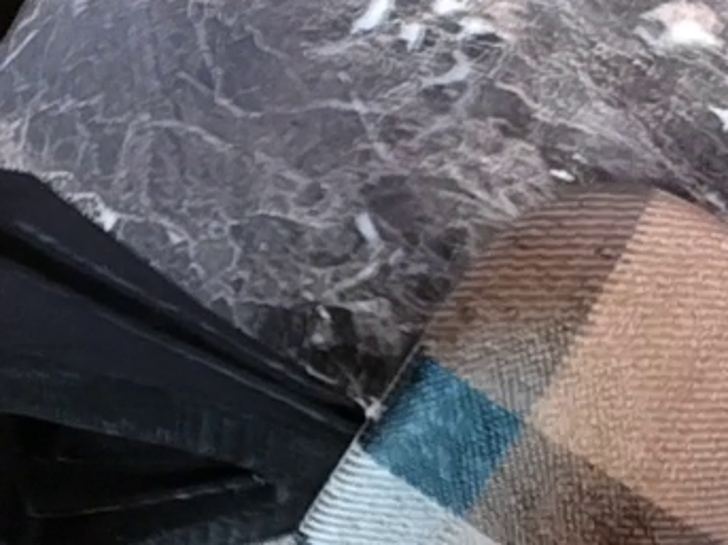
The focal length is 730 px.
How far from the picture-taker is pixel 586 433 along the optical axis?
9.0cm

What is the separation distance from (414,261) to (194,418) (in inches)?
2.86

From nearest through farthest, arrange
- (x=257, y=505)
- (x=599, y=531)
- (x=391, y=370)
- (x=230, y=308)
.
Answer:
(x=599, y=531)
(x=257, y=505)
(x=391, y=370)
(x=230, y=308)

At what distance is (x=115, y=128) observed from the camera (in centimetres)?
22.1

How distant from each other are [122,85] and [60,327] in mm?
154

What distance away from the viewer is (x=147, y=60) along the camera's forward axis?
21.9cm

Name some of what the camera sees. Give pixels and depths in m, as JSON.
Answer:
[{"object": "plaid lid", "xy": [635, 406], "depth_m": 0.089}]

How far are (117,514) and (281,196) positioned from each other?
9.2 cm

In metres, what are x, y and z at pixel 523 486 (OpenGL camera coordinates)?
(0.021, -0.028, -0.092)

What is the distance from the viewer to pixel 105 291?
107 mm

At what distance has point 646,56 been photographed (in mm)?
138

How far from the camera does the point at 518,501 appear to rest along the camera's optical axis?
0.092 metres

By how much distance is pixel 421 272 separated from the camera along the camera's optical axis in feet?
0.516

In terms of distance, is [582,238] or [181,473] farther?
[181,473]

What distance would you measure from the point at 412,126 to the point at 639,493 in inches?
4.01

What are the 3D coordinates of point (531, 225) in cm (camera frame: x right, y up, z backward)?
(2.4, 0.7, -10.2)

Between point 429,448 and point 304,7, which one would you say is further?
point 304,7

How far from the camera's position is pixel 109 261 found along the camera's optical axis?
111mm
